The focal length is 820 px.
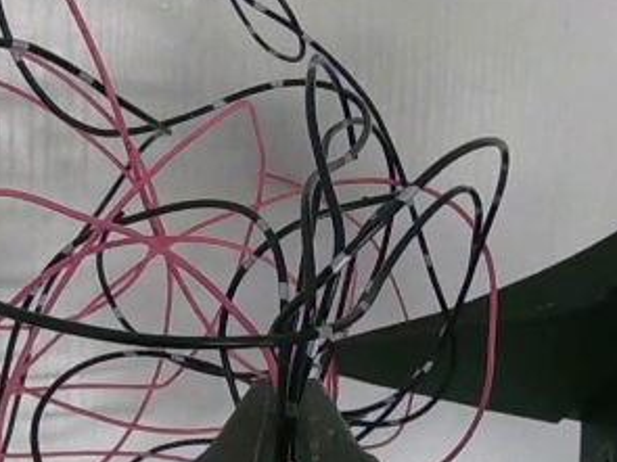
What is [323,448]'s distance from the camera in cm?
10.4

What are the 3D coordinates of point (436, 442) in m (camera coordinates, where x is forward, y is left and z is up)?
(0.318, -0.050, -0.083)

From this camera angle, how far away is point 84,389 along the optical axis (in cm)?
24.2

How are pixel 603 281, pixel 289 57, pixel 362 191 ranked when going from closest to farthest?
pixel 603 281 < pixel 289 57 < pixel 362 191

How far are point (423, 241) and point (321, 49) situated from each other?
0.256 feet

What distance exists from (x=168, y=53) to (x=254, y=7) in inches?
1.19

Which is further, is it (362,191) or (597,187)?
(597,187)

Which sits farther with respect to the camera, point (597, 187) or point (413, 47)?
point (597, 187)

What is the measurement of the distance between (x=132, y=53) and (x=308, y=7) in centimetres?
5.8

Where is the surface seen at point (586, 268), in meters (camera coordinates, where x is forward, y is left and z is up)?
(0.203, -0.069, -0.010)

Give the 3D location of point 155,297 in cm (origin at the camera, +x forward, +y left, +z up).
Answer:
(24.9, 4.6, -2.1)

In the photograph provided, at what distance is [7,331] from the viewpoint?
0.749 feet

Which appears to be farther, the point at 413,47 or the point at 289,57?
the point at 413,47

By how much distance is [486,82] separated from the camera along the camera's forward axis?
0.976ft

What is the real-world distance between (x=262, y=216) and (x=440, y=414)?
0.377ft

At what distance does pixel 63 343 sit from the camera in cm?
23.7

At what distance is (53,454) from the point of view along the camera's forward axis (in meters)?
0.240

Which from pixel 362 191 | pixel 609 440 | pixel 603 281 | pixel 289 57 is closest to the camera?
pixel 603 281

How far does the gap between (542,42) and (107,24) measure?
0.162 metres

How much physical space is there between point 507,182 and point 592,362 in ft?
0.356

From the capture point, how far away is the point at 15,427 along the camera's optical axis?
0.233m

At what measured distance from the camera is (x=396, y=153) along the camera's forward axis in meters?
0.281

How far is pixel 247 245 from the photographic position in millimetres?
262
